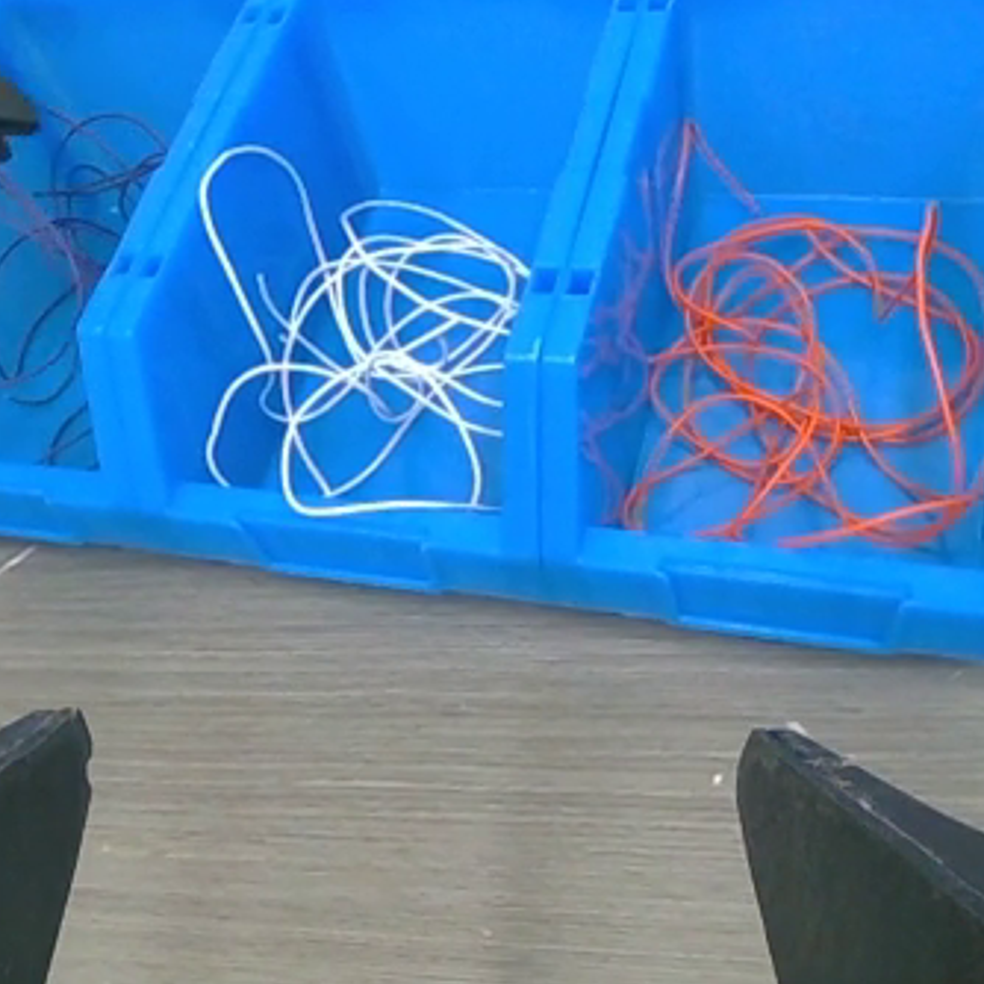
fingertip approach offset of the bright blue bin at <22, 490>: 23.9 centimetres
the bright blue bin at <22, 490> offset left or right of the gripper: left by 15.4 centimetres
